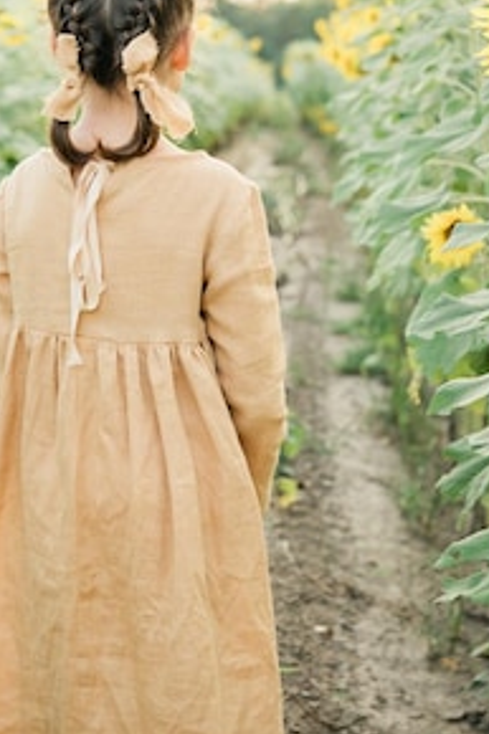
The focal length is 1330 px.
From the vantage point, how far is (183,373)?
1.92m

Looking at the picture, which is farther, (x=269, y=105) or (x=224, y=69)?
(x=269, y=105)

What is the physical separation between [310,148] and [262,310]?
1677cm

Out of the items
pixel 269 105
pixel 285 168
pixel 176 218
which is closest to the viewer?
pixel 176 218

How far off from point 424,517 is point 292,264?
444 cm

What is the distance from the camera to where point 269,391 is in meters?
1.95

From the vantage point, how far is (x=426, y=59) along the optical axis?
3135 millimetres

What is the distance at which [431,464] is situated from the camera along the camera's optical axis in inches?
172

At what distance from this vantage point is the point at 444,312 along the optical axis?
1994mm

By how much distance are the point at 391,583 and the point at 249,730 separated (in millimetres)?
1722

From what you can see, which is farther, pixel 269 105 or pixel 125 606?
pixel 269 105

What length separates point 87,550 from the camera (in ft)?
6.31

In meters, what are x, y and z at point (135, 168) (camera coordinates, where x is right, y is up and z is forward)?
(-0.15, 0.28, 1.86)

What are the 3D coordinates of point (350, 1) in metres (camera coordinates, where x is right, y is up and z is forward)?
(0.34, 1.18, 4.20)

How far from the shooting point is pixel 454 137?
2583 mm

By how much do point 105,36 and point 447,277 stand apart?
3.66 feet

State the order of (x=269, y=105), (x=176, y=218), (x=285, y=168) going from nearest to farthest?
(x=176, y=218)
(x=285, y=168)
(x=269, y=105)

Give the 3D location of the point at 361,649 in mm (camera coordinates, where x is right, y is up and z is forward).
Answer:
(281, -677, 3290)

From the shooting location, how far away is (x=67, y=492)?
1.92 m

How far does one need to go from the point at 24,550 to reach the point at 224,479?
33cm

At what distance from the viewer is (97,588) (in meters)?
1.94

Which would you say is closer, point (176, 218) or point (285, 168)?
point (176, 218)

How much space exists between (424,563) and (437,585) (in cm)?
16
